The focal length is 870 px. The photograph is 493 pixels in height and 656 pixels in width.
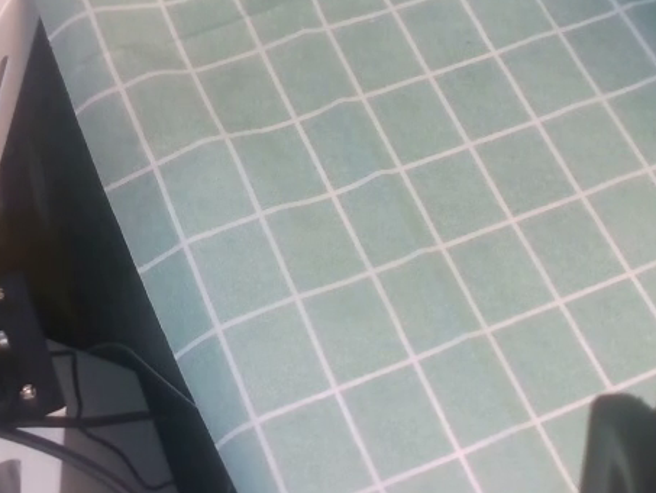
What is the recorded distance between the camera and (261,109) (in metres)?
0.388

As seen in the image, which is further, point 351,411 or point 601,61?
point 601,61

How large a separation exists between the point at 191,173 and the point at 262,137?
0.035m

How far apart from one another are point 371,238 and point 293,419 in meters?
0.084

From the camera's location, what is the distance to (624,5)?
0.433m

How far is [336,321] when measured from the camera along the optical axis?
0.347 metres

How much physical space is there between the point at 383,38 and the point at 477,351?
0.156m

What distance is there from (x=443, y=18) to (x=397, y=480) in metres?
0.219

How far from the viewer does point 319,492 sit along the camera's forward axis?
319 millimetres

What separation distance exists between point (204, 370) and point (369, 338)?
0.066 metres

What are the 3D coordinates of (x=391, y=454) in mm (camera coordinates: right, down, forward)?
(24, 78, 326)

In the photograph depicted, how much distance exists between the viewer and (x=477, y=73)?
0.407 meters

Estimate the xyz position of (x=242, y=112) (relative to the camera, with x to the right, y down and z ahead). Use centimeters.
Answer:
(-3.7, -5.9, 38.7)

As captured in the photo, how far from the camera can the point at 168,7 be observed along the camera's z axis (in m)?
0.410

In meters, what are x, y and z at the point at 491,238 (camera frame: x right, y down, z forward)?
(0.069, -0.003, 0.369)

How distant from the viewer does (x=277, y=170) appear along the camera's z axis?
37.5 cm

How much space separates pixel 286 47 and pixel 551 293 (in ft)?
0.533

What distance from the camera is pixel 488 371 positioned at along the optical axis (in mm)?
343

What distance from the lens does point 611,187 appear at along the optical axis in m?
0.386
